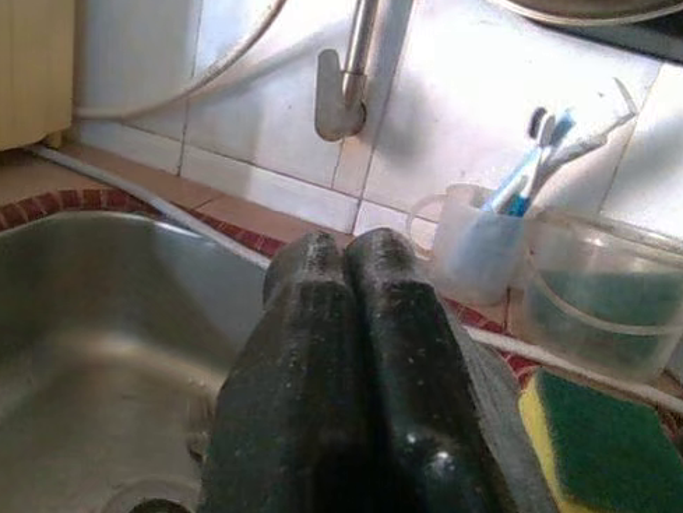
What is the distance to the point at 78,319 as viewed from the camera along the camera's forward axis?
49.1cm

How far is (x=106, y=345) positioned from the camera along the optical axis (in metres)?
0.506

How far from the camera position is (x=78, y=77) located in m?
0.549

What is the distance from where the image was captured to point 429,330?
0.066 metres

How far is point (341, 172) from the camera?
1.680ft

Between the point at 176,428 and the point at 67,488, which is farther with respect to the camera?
the point at 176,428

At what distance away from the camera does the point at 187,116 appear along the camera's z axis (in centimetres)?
53.6

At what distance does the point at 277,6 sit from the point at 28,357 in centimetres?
35.1

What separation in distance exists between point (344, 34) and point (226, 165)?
16.8 centimetres

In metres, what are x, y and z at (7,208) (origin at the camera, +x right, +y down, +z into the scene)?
(-0.257, -0.036, 0.416)

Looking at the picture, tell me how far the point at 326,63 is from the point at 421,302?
37.3cm

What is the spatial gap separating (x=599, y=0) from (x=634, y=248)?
16.0 cm

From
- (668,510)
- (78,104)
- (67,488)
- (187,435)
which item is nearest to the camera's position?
(668,510)

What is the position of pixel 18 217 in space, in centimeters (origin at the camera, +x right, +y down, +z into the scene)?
(-24.9, -3.0, 41.9)

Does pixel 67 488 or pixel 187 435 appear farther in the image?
pixel 187 435

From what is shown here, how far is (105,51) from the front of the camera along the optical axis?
1.750 ft

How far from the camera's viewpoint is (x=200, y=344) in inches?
20.07
